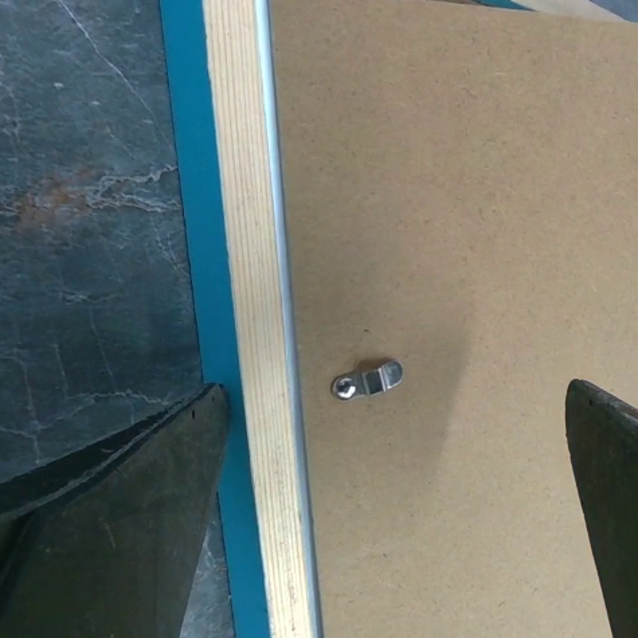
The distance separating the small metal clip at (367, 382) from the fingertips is 2.3 cm.
